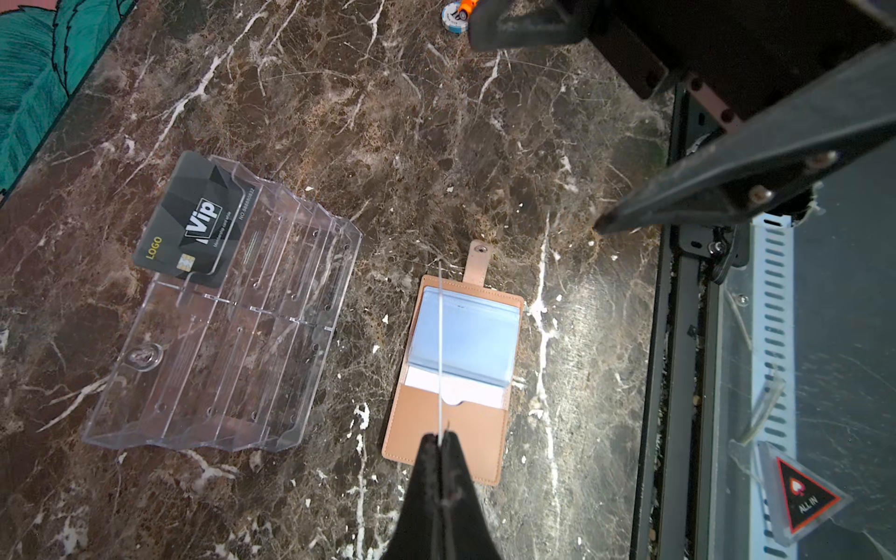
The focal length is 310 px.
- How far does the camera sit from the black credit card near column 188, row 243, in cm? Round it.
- About 24 cm
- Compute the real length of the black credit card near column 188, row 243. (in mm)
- About 85 mm
